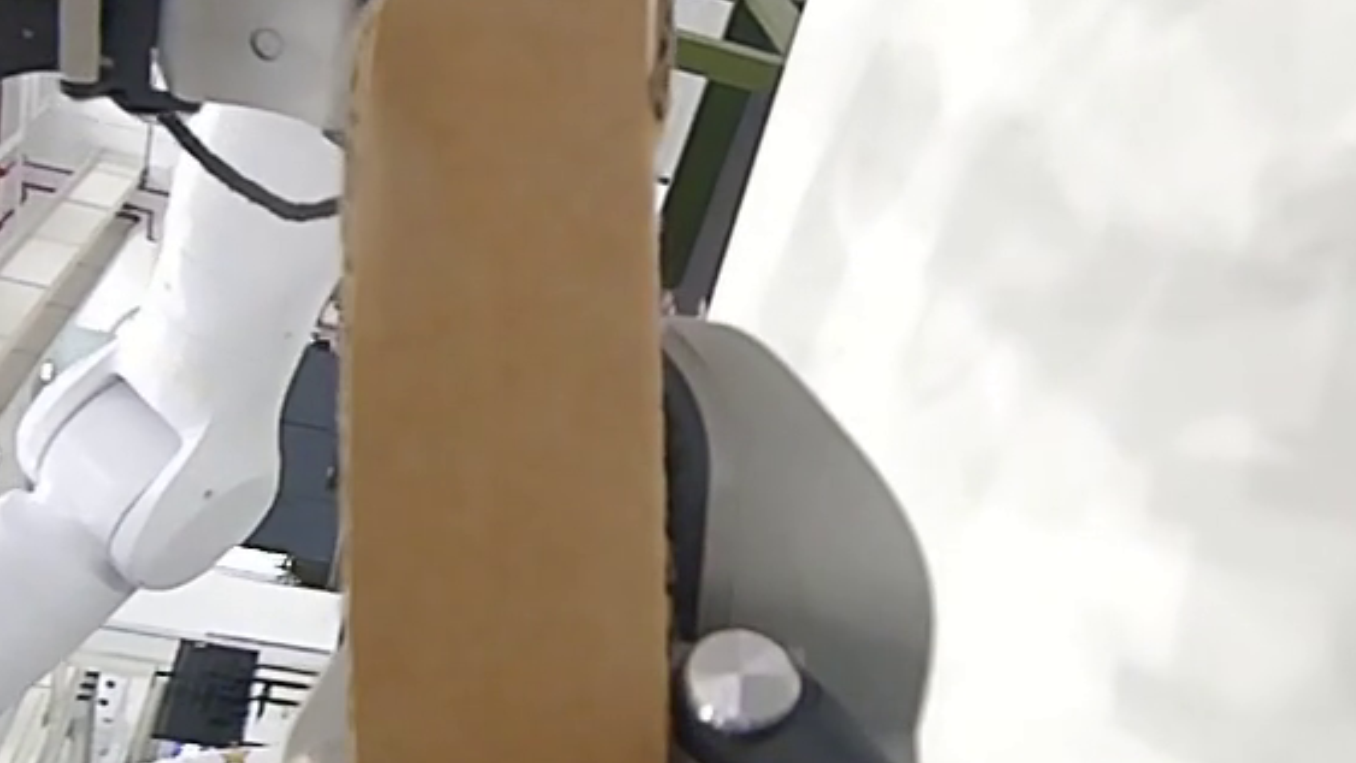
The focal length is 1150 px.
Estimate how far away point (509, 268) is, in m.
0.080
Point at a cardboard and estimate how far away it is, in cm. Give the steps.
Pixel: (499, 145)
Edges: (344, 344), (655, 337)
Span in the image = √((655 − 344)² + (344 − 337)²) = 311 px
Real span ≈ 2.2 cm
Depth = focal length × real span ÷ span in the image = 1150 × 2.2 ÷ 311 = 8.1 cm
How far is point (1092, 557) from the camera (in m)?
0.340
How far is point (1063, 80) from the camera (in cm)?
39.2
